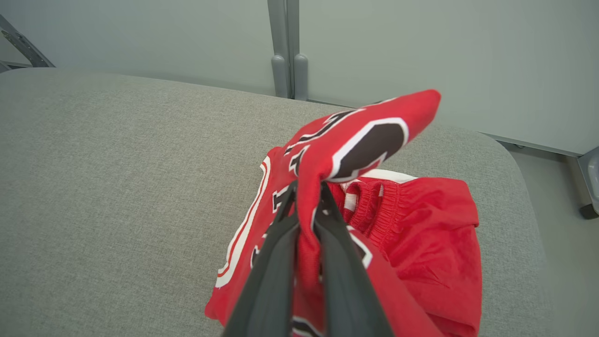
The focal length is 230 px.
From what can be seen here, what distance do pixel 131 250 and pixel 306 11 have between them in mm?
512

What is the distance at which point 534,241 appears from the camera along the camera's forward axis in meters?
0.265

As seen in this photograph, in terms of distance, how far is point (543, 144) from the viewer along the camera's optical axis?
0.637 m

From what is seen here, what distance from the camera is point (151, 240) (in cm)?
25.4

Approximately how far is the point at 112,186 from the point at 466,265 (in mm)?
410

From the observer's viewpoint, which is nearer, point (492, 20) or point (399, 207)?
point (399, 207)

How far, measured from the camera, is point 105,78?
38.4 centimetres

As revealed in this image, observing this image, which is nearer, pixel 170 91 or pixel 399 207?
pixel 399 207

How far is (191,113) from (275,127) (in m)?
0.127

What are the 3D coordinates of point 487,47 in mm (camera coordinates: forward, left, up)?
(450, -378, 239)

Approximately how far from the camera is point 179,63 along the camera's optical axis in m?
0.663

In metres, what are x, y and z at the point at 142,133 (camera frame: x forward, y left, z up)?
(0.319, 0.217, 0.046)

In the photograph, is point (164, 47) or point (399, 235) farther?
point (164, 47)

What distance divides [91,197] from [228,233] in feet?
0.583

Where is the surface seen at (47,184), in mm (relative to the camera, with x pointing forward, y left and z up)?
(290, 331, -23)

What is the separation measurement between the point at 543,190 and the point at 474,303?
2.668 feet

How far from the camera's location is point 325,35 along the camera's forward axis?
20.27 inches

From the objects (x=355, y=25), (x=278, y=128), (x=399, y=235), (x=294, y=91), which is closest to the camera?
(x=399, y=235)

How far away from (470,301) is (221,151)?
0.311 meters

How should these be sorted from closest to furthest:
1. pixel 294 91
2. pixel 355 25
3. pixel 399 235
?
pixel 399 235 < pixel 355 25 < pixel 294 91

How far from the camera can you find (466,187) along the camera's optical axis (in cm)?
27.5

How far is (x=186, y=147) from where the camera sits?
0.309 metres

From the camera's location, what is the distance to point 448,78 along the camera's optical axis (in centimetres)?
53.7
